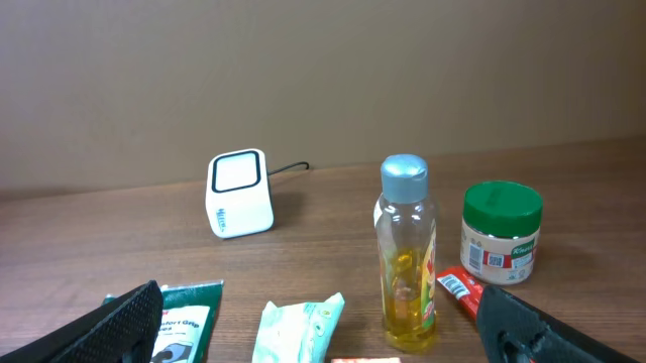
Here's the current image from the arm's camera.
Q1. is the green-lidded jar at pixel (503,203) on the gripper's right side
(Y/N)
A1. Y.

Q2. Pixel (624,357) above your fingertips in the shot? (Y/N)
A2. N.

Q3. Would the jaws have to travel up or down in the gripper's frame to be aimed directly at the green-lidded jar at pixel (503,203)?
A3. Move down.

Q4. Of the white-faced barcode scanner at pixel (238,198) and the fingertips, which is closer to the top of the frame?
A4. The white-faced barcode scanner at pixel (238,198) is closer to the top edge than the fingertips.

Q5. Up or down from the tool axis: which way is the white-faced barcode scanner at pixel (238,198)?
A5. The gripper should go down.

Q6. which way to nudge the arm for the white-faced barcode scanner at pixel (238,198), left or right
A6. That's left.

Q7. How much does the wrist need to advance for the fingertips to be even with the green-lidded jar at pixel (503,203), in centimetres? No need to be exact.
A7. 19 cm in the pointing direction.

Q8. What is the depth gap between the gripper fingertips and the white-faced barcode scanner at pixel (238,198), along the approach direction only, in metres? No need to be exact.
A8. About 0.32 m, forward only.

